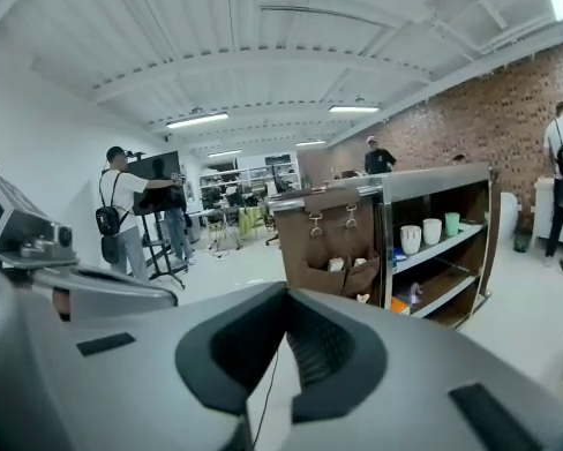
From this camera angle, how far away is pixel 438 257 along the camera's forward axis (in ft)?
2.989

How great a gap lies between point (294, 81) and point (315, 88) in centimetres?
51.6

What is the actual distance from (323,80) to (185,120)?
273.4 cm

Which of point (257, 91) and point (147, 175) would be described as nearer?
point (147, 175)

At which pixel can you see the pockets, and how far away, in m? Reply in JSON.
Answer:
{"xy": [342, 272], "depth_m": 0.430}

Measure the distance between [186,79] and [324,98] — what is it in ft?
9.272

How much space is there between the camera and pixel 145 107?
94.26 inches

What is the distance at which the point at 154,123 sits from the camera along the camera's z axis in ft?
10.146

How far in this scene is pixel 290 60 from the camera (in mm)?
1682

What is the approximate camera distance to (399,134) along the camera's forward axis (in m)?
3.103

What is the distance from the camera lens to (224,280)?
7.277 ft

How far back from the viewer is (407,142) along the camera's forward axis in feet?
9.646

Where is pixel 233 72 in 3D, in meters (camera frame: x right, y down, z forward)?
(-0.757, -2.325, 2.008)

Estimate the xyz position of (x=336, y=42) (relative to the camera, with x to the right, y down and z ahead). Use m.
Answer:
(0.729, -2.370, 1.475)

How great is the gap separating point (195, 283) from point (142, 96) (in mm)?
3193

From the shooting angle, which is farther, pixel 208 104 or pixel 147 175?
pixel 208 104

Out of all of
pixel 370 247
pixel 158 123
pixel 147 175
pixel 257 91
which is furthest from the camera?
pixel 158 123

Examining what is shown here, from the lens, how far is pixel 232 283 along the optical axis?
2143 millimetres
